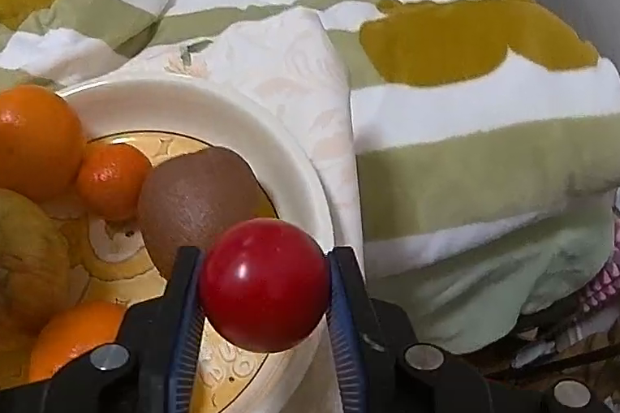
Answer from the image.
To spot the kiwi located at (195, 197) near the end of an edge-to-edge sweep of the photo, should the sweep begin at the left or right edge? Right.
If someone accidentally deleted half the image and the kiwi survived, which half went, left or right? Right.
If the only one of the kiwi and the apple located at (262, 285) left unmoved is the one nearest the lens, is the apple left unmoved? Yes.
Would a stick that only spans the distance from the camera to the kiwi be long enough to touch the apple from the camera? Yes.
